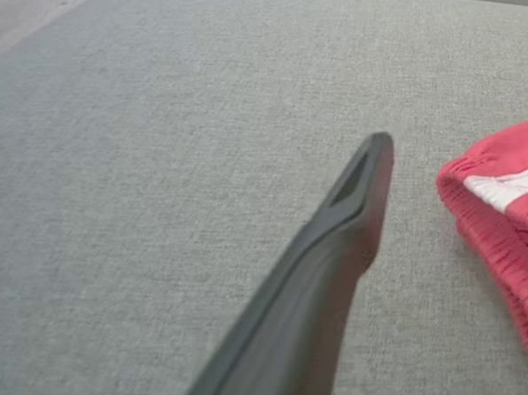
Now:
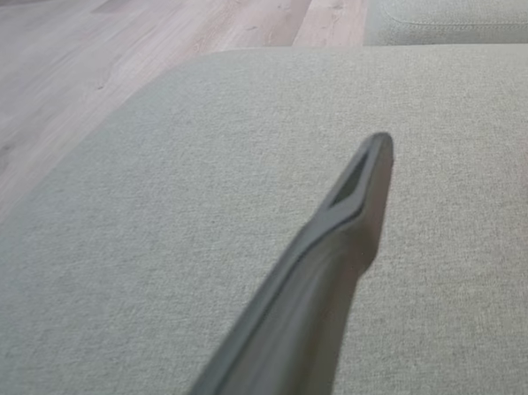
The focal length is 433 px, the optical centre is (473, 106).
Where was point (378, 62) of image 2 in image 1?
[378, 12]
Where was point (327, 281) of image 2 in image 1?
on the gripper
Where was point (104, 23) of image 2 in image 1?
out of view
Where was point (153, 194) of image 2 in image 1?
[18, 183]
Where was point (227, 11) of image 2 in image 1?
out of view
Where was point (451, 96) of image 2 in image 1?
[475, 74]
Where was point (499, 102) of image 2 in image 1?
out of view
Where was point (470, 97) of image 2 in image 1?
[502, 78]
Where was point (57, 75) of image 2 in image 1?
out of view
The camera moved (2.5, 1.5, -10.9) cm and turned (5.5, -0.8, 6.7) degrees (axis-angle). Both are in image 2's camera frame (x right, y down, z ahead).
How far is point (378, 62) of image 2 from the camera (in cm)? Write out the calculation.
In image 1: (378, 12)
Lens distortion: small
Without the rotation = (378, 12) rotated by (-5.5, 0.8, -6.7) degrees = (378, 66)
Disparity in y = 66 - 62 = 4 px, too small to triangulate
Depth by eye ~ 46.7 cm
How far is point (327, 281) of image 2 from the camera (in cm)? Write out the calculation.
In image 1: it moves with the camera, so can't triangulate
Depth by eye ~ 7.0 cm
